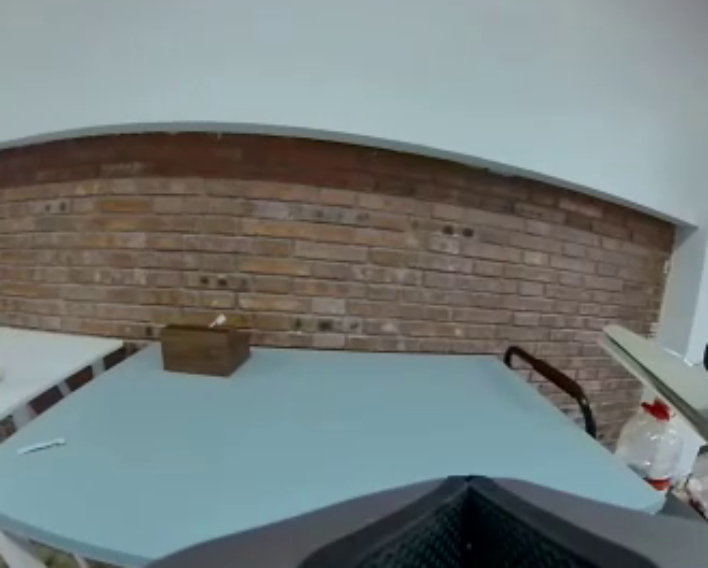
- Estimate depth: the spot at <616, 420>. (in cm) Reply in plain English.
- The distance between the lens and the spot at <616, 420> is 110.9 cm.
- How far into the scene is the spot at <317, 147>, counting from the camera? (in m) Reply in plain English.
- The spot at <317, 147> sits 1.020 m from the camera.
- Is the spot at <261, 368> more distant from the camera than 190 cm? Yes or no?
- no
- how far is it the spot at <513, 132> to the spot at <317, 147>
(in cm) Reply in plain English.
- The segment joining the spot at <513, 132> and the spot at <317, 147> has a length of 60.2 cm.
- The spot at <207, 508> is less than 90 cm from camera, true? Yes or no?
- yes
